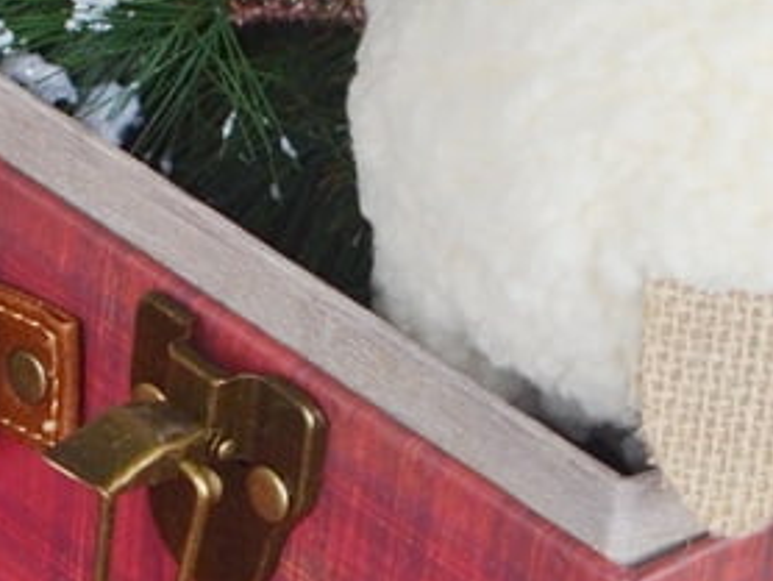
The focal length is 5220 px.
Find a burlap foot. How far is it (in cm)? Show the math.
Pixel: (741, 398)
Edges: (732, 293), (749, 535)
Apparent size = √((749 - 732)² + (535 - 293)²) = 243 px
Physical size ≈ 3.4 cm
Depth = focal length · physical size / apparent size = 5220 · 3.4 / 243 = 73.0 cm
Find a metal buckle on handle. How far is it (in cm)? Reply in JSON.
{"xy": [196, 471], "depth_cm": 79.9}
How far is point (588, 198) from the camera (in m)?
0.725
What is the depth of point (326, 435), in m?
0.782
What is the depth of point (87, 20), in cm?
84.1
